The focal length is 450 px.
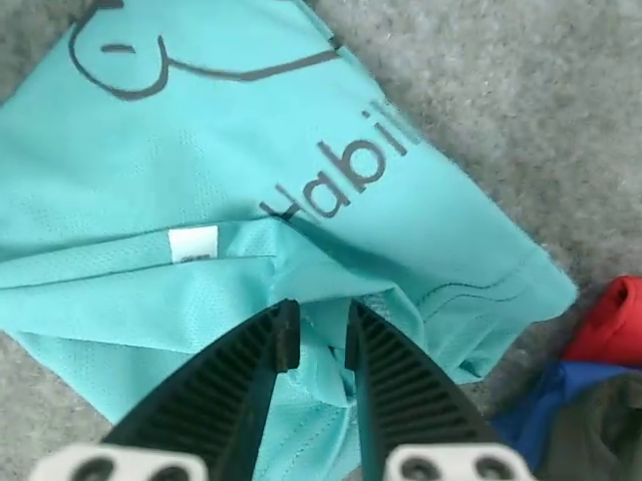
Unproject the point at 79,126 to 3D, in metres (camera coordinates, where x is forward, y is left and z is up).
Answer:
(0.138, 0.076, 0.035)

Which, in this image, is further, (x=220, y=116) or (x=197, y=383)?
(x=220, y=116)

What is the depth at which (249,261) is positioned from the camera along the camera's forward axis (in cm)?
14.5

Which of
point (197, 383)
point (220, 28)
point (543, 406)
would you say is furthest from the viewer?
point (543, 406)

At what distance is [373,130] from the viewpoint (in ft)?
0.452

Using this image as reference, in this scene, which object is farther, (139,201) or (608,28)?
(608,28)

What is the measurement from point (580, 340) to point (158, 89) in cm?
17.9

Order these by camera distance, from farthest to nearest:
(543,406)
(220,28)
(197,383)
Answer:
(543,406), (220,28), (197,383)

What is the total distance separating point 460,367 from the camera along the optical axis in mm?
159

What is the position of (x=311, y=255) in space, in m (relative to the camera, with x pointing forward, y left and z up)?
(0.142, 0.006, -0.004)

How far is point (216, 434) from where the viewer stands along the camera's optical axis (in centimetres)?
8.4

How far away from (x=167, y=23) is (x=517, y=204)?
13.7 cm

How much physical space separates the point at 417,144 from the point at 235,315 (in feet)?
0.254

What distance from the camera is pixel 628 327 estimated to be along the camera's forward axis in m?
0.165

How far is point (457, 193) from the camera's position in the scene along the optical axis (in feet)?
0.462

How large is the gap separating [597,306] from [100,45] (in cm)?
20.1

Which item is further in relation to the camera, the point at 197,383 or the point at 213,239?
the point at 213,239

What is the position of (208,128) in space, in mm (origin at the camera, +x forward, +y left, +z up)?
(142, 38, 35)

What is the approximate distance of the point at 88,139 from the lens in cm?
13.9

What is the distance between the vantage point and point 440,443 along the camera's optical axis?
0.269ft

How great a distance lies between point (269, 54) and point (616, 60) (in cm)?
12.9

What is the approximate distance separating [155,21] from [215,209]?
5.7cm

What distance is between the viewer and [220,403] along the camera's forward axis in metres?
0.090
